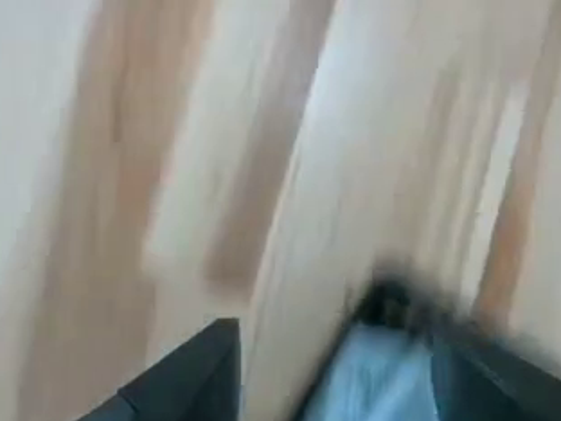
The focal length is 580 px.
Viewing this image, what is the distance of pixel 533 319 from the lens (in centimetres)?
23.0

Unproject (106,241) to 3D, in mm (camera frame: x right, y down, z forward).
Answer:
(-64, 12, 216)

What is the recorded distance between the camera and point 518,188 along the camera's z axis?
9.21 inches

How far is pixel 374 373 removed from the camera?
20.6cm

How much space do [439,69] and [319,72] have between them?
49 millimetres

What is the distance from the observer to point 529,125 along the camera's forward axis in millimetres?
237

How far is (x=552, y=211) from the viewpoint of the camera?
0.23 metres

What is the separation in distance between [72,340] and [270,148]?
0.10m

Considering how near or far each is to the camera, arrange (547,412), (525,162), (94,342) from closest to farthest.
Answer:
(547,412) < (94,342) < (525,162)

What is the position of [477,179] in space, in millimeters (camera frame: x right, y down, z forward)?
(79, -12, 232)

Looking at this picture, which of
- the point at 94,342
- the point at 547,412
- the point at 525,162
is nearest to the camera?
the point at 547,412

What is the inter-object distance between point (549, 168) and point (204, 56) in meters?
0.14

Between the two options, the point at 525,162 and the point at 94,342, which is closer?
the point at 94,342

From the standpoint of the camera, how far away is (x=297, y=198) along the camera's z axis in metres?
0.22

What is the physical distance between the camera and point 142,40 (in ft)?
0.73

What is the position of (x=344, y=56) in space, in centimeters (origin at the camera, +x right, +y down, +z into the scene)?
(2.5, -5.9, 23.1)

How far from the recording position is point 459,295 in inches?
8.97

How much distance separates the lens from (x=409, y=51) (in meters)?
0.23

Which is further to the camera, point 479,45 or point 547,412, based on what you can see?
point 479,45

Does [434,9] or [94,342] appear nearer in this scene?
[94,342]

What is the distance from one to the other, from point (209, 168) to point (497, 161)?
0.11 m

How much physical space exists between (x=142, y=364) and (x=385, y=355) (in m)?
0.09

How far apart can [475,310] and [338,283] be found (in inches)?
2.23
